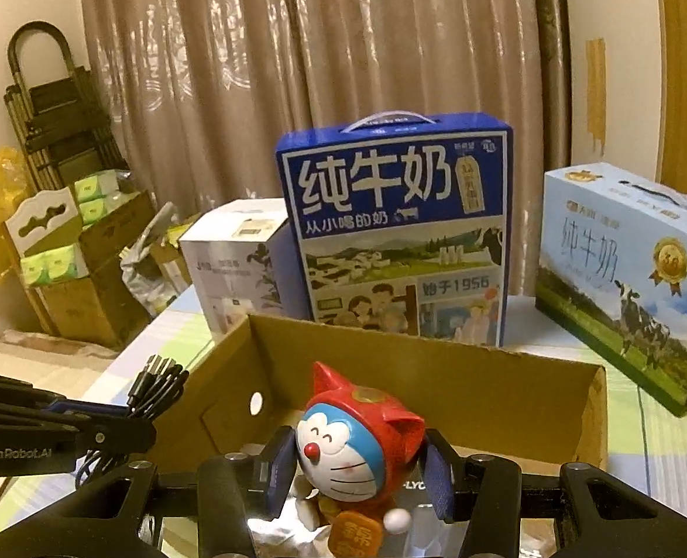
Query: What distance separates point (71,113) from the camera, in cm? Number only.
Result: 156.3
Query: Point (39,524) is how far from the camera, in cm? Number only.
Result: 5.2
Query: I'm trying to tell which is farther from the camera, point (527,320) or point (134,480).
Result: point (527,320)
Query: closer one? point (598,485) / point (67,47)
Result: point (598,485)
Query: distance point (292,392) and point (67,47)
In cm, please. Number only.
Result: 202.9
